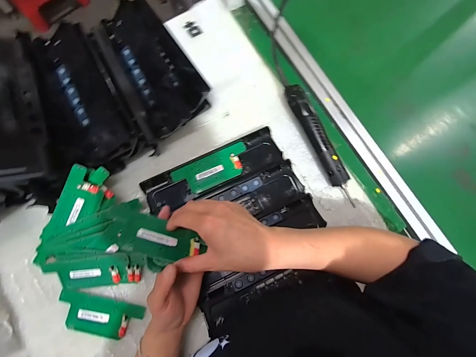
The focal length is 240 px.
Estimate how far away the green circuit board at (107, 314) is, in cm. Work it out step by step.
Edges: (59, 298), (143, 318)
Actual size across the view: about 13.4 cm
Size in the image = sqrt((143 - 59)^2 + (318 - 298)^2) = 86 px
Distance = focal length * actual size / size in the image = 240 * 13.4 / 86 = 37.4 cm
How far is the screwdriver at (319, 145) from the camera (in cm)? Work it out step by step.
Edges: (289, 84), (354, 207)
Actual size across the view: about 24.8 cm
Size in the image = sqrt((354 - 289)^2 + (207 - 84)^2) = 139 px
Distance = focal length * actual size / size in the image = 240 * 24.8 / 139 = 42.8 cm
